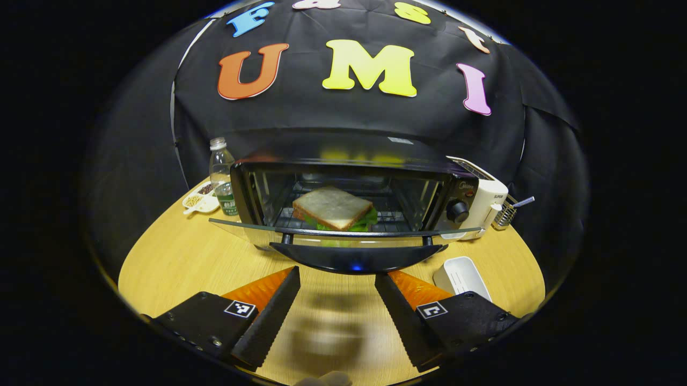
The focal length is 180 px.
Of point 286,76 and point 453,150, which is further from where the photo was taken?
point 453,150

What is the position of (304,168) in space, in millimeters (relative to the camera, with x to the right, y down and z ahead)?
(-40, -36, 182)

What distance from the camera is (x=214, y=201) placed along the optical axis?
0.381 meters

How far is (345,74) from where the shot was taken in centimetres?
46.6

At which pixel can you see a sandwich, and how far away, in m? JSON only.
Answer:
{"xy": [333, 208], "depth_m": 0.282}

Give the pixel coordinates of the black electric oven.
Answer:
(343, 187)

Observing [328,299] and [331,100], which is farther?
[331,100]

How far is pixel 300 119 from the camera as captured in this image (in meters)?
0.543

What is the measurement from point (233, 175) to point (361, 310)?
281mm

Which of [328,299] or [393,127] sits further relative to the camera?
[393,127]

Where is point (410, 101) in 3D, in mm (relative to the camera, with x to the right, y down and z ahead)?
(259, -412, 513)

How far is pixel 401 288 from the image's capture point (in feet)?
0.329

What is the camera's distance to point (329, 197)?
12.08 inches

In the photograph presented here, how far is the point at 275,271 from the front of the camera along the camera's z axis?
0.257 meters

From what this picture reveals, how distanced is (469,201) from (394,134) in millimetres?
459

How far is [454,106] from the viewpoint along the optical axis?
0.494 metres

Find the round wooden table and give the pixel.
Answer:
[177, 263]

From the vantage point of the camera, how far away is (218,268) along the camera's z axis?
23.3 centimetres

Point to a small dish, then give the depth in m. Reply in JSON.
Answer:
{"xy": [204, 201], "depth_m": 0.376}

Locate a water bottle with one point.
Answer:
(220,177)

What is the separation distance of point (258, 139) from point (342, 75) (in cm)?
41.6

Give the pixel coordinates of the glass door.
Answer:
(241, 228)

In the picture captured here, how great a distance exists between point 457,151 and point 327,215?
0.668 meters
